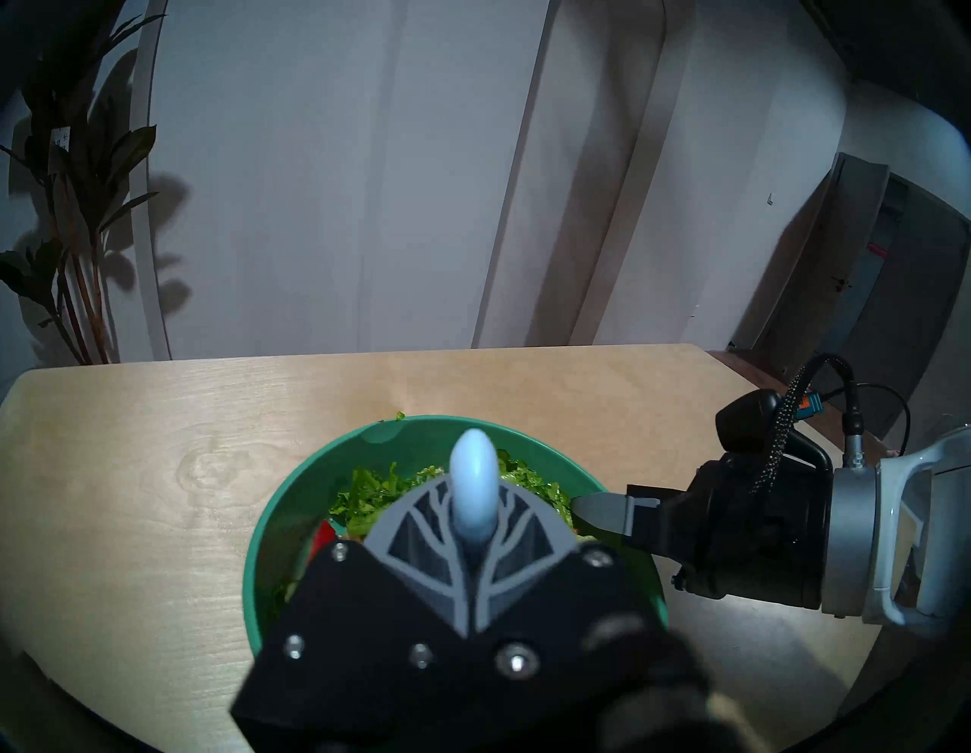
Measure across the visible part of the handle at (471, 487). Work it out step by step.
Physical size ≈ 1.3 cm
Edge pixels: (451, 490), (499, 484)
Apparent size = √((499 − 451)² + (490 − 484)²) = 48 px
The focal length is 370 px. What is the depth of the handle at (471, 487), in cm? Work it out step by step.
Distance from the camera = focal length × physical size ÷ apparent size = 370 × 1.3 ÷ 48 = 10.0 cm
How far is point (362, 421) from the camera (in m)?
0.390
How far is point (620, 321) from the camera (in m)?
2.161
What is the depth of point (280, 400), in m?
0.388
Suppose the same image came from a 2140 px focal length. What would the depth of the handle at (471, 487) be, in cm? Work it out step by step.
Distance from the camera = focal length × physical size ÷ apparent size = 2140 × 1.3 ÷ 48 = 58.0 cm
